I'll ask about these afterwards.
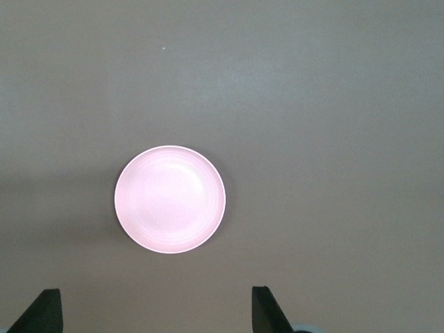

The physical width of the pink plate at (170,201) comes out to 0.198 m.
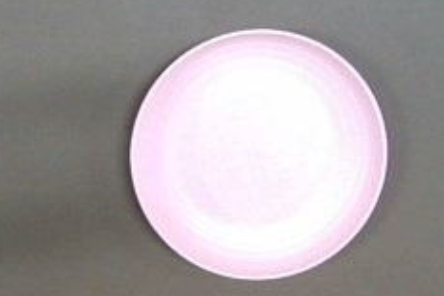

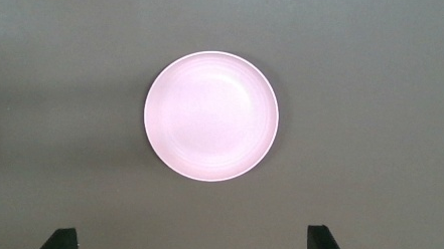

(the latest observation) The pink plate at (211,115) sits 0.587 m from the camera.
